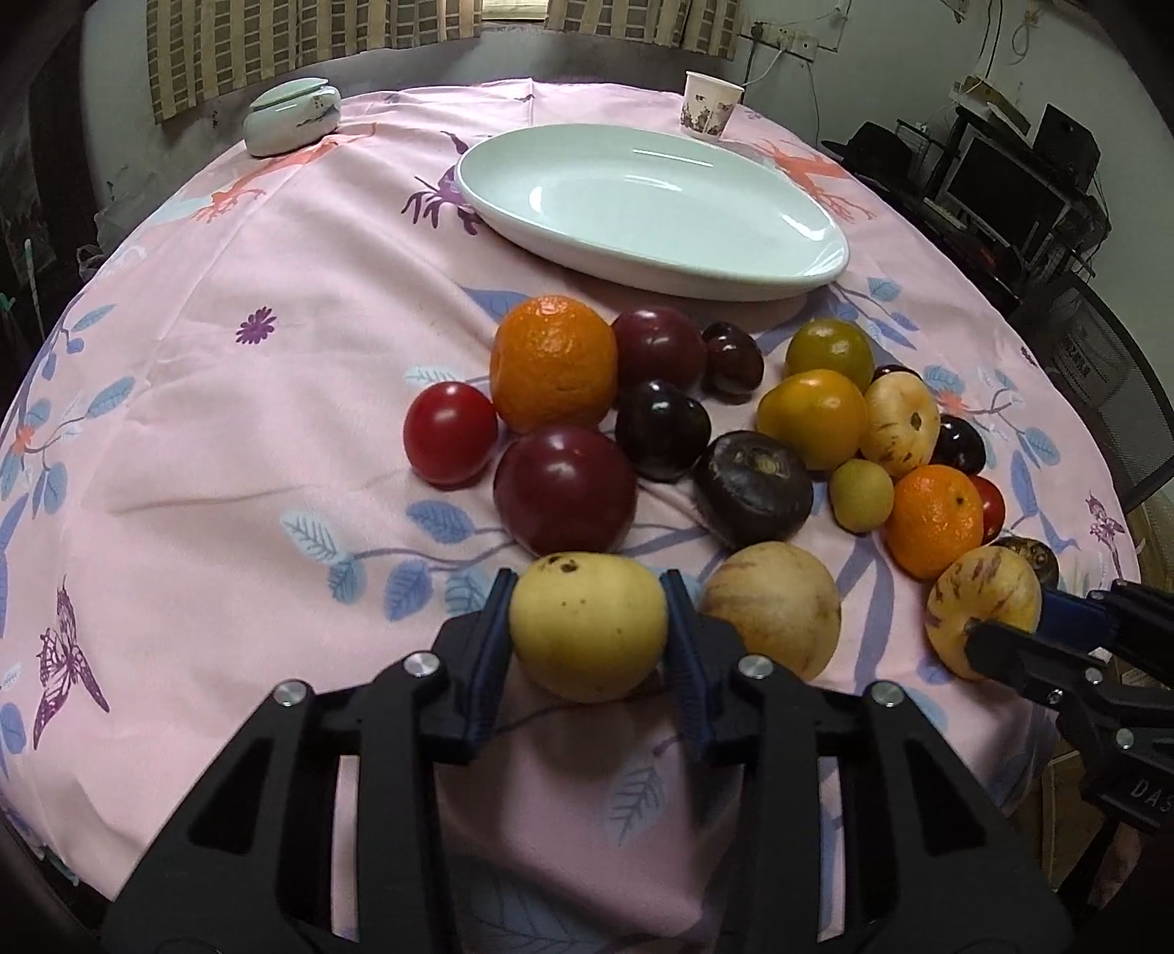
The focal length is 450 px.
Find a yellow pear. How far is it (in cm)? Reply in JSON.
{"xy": [588, 635], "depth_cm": 8.8}
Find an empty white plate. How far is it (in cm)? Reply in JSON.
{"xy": [661, 213], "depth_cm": 26.1}
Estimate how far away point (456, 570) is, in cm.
12.5
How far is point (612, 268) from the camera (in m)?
0.182
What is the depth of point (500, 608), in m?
0.097
